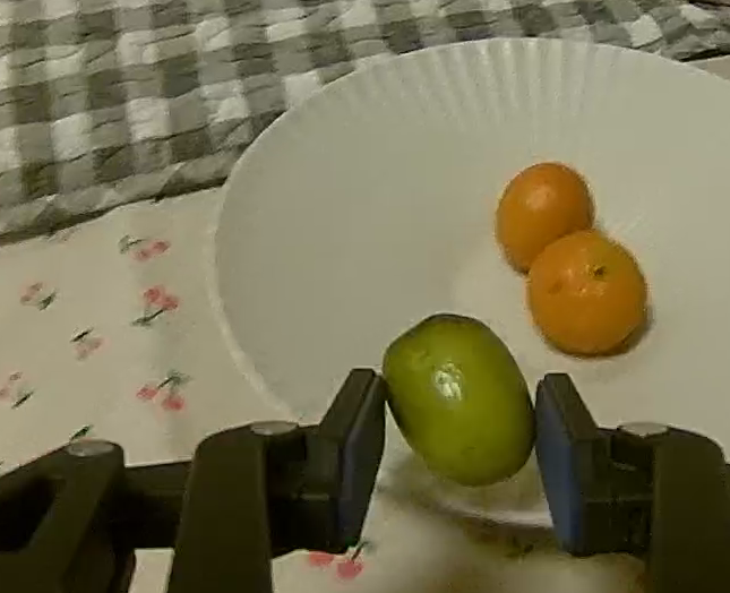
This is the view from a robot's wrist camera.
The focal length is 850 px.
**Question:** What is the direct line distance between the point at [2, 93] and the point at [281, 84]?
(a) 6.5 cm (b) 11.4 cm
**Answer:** (b) 11.4 cm

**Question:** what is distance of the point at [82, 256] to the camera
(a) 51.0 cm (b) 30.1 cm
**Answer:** (b) 30.1 cm

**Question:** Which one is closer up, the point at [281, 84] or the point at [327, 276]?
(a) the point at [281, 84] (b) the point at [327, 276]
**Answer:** (b) the point at [327, 276]

